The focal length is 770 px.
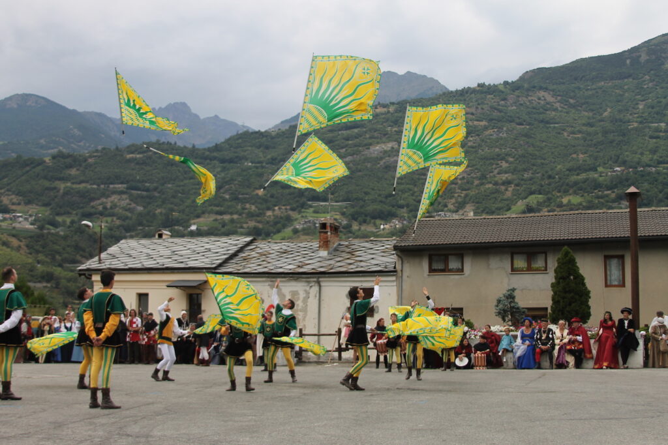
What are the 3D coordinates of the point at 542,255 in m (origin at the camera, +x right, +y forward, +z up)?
(8.22, 30.22, -1.30)

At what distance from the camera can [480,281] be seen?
30.6 metres

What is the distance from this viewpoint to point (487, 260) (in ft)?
101

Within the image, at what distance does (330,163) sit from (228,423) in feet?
28.2

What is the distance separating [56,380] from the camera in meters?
15.9

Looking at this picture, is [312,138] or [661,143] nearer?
[312,138]

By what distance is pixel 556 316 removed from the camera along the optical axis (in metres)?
26.6

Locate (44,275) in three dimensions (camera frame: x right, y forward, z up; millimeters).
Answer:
(-22518, 59469, -4129)

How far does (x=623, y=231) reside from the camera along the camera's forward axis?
94.9ft

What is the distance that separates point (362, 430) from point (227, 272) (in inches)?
951

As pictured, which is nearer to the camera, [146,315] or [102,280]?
[102,280]

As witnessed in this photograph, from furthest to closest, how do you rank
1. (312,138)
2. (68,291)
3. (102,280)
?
(68,291) > (312,138) > (102,280)

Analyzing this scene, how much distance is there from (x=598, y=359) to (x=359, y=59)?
10798 mm

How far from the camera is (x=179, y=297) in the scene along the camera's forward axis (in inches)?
1270

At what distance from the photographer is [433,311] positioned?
1695cm

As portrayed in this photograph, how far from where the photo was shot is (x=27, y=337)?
81.6 feet

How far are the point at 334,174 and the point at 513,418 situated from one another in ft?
26.8

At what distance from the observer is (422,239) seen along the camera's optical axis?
103 feet

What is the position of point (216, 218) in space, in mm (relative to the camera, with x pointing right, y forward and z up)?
(-11350, 73812, 346)

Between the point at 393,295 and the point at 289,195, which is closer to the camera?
the point at 393,295

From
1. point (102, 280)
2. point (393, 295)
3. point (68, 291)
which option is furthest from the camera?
point (68, 291)

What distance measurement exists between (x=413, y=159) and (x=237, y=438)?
10959 mm

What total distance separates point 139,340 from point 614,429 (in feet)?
61.0
